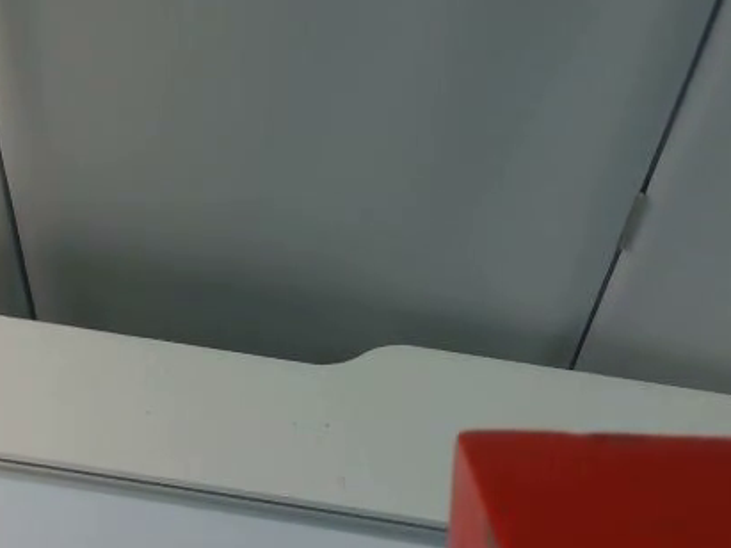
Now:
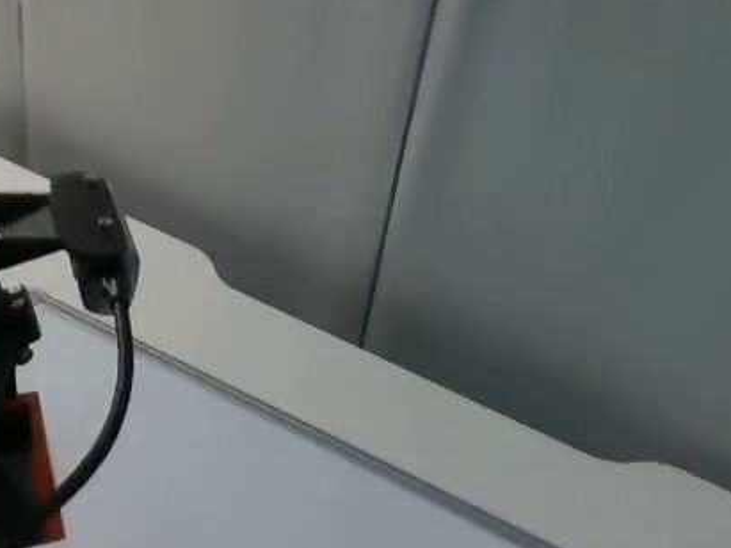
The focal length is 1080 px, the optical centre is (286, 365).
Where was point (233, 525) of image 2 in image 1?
out of view
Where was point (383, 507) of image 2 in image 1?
[103, 528]
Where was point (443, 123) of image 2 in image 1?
[18, 38]
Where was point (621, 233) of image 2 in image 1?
[267, 119]
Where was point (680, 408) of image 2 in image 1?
[388, 279]
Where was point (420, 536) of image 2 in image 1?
[154, 547]
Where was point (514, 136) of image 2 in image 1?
[107, 36]
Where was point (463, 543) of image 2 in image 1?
[203, 537]
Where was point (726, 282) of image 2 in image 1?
[395, 144]
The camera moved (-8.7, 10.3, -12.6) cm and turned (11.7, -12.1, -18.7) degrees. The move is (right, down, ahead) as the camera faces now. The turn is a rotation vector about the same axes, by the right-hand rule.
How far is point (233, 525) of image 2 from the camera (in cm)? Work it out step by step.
Match in image 1: out of view, so can't triangulate
Depth ≈ 69.8 cm
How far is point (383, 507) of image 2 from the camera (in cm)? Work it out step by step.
Match in image 1: (103, 528)
Lens distortion: small
Without the rotation = (103, 528) rotated by (-11.7, 12.1, 18.7) degrees = (246, 722)
Parallax in y = 722 - 507 = 215 px
Pixels from centre = 722 - 365 = 357 px
Depth = (focal length × move down - pixels from centre × move ahead) / parallax = (1080 × 10.3 - 357 × (-12.6)) / 215 = (11124 - (-4498.2)) / 215 = 15622.2 / 215 = 72.7 cm
